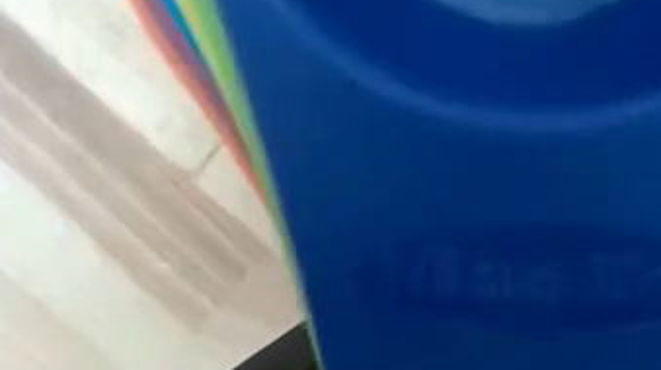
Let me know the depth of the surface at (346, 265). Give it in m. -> 0.057
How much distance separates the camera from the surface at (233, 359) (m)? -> 0.144
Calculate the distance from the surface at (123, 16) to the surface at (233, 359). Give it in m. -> 0.075
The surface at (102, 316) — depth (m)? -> 0.149
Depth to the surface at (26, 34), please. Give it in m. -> 0.135
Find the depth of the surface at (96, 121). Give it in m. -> 0.136
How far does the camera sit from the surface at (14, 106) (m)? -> 0.140
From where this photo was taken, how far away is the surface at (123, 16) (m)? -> 0.129
